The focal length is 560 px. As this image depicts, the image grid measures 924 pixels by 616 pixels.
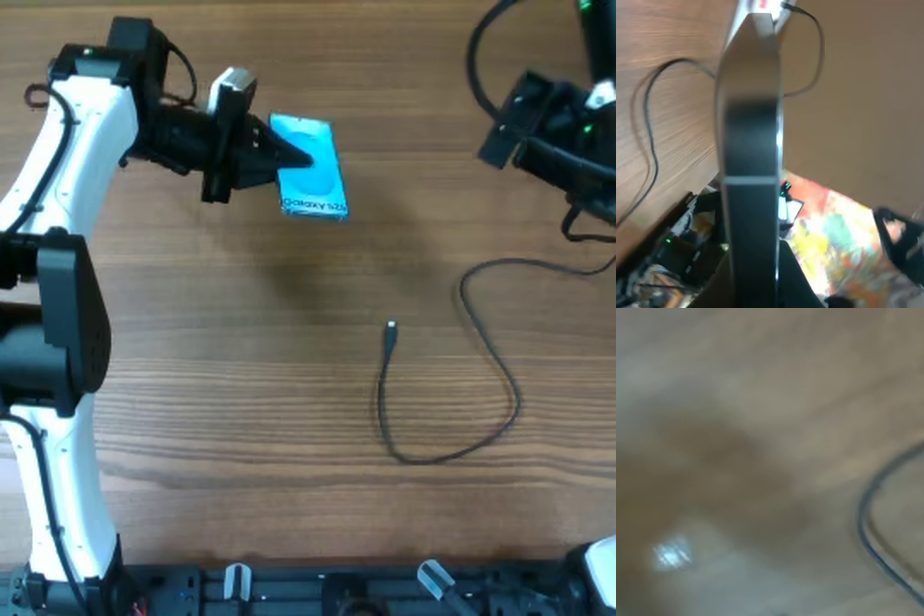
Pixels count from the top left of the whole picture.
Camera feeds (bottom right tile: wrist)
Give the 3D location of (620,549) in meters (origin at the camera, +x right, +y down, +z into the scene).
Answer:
(-0.119, 0.070, 0.446)

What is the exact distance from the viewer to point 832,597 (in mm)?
402

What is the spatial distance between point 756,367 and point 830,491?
0.346 ft

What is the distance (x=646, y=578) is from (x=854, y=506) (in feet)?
0.573

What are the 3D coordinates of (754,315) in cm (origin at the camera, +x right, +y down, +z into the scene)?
(-1.1, -10.5, 41.9)

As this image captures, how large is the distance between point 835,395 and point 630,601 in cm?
22.8

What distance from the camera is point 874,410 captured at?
396 millimetres

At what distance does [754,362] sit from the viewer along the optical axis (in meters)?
0.419

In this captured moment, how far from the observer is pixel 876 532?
0.394 m

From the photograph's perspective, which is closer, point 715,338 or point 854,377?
point 854,377

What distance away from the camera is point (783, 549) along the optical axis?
0.412m

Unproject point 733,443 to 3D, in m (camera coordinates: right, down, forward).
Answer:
(-0.026, -0.013, 0.422)

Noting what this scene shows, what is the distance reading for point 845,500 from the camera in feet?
1.314

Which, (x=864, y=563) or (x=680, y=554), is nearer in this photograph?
(x=864, y=563)

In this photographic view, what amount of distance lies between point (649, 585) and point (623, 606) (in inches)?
1.15

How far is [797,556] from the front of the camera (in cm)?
40.9

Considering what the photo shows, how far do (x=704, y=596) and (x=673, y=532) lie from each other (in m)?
0.055

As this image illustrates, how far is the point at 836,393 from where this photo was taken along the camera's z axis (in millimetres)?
403

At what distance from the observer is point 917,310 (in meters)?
0.390

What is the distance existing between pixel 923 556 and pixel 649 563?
210 millimetres
